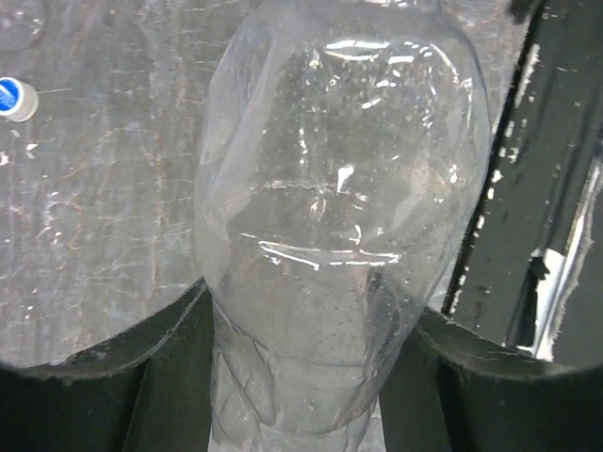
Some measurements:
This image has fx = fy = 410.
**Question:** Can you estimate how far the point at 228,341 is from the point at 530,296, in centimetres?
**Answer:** 24.6cm

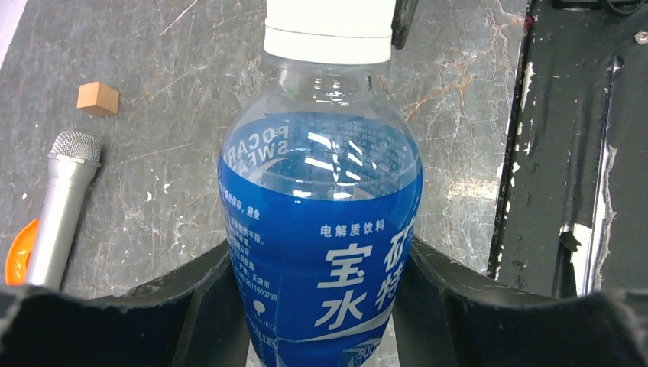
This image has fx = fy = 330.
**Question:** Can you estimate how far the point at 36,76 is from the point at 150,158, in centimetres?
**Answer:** 26.4cm

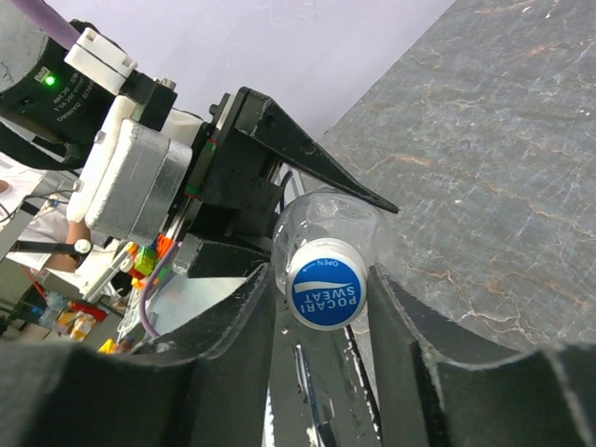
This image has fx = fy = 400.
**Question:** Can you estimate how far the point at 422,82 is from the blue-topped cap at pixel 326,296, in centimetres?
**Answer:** 51.7cm

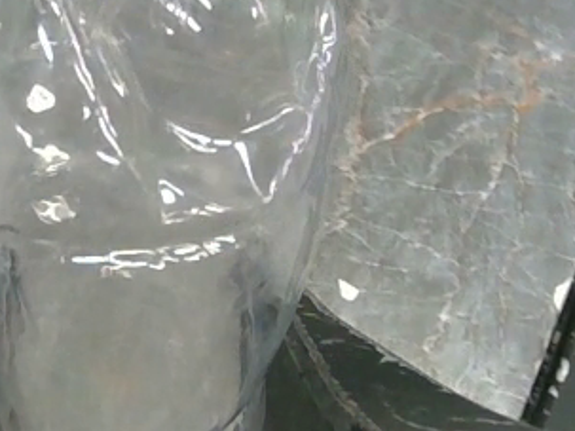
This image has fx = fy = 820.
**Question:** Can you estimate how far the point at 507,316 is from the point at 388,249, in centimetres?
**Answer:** 5.1cm

